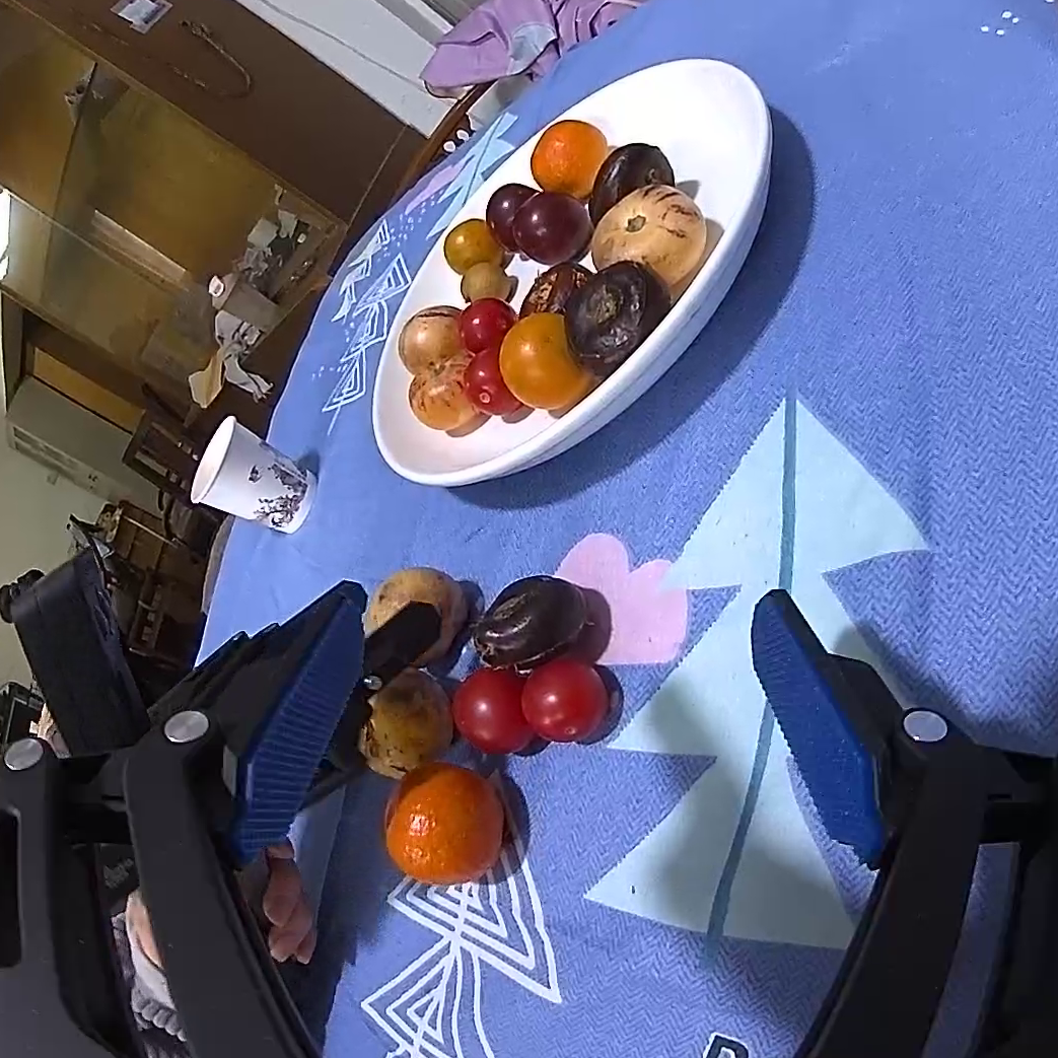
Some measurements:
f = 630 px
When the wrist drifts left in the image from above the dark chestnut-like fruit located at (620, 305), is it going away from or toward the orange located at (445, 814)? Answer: toward
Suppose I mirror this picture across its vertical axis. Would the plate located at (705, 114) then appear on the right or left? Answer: left
